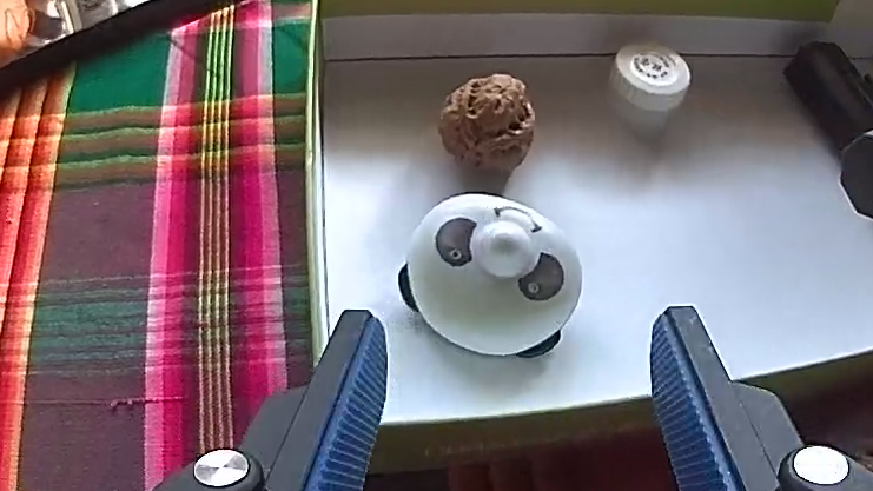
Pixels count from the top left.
### which way does the plaid cloth at pixel (54, 296) need to move to get to the walnut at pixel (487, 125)? left or right?
Right

### Would the walnut turn out narrow enough for fingers spreading to 0.01 m?
No

### With respect to the plaid cloth at pixel (54, 296), does the walnut appear down or up in the frame?
Up

